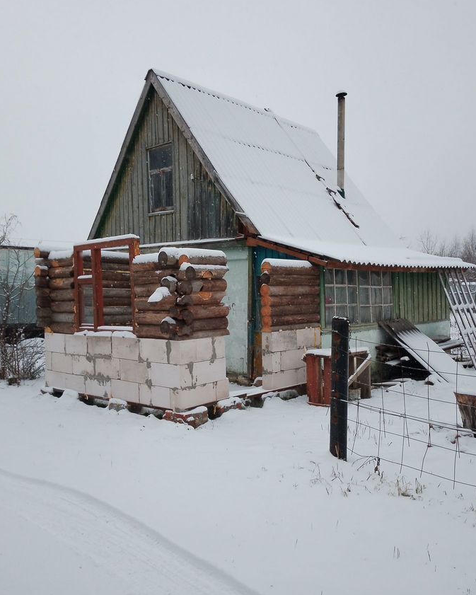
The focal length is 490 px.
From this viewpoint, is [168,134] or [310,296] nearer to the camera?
[310,296]

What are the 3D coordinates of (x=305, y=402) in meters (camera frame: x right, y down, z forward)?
(1.29, 2.00, 9.36)

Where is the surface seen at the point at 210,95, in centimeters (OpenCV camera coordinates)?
(-77, -563, 1372)

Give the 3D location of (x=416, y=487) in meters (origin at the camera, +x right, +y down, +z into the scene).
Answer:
(1.84, 1.96, 5.04)

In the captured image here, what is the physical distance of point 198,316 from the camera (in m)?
7.48

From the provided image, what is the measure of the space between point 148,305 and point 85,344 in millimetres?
1969

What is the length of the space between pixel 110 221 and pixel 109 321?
4590mm

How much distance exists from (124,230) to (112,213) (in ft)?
2.60

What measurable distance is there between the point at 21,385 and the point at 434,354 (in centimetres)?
933

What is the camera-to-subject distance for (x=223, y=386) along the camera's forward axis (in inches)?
315

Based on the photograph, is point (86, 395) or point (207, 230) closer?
point (86, 395)

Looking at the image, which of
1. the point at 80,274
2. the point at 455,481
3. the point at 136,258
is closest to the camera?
the point at 455,481

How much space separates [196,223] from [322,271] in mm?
3136

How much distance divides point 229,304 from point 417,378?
487 cm

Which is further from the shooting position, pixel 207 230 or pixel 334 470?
pixel 207 230

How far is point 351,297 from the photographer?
11226 mm

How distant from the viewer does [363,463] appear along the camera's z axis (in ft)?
19.1

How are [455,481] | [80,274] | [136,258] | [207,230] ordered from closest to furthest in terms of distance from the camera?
[455,481], [136,258], [80,274], [207,230]

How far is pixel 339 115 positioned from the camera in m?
15.2

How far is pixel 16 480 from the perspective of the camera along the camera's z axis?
18.7ft

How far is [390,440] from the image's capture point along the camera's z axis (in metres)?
6.74

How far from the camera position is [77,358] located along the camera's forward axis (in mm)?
9083

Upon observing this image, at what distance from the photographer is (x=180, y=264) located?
732 cm
